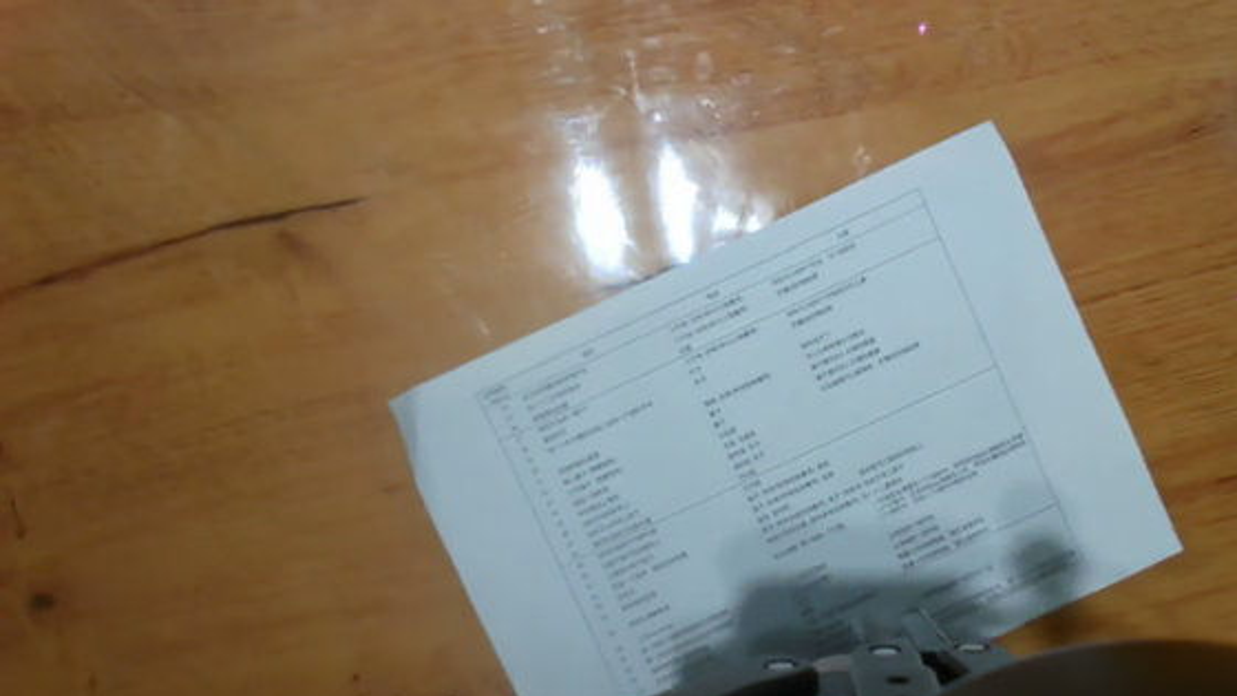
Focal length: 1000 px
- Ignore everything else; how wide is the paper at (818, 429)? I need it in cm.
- Roughly 17.4 cm.
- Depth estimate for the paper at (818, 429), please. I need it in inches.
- Estimated at 17.7 in.
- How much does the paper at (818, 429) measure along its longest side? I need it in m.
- I'd put the paper at (818, 429) at 0.298 m.
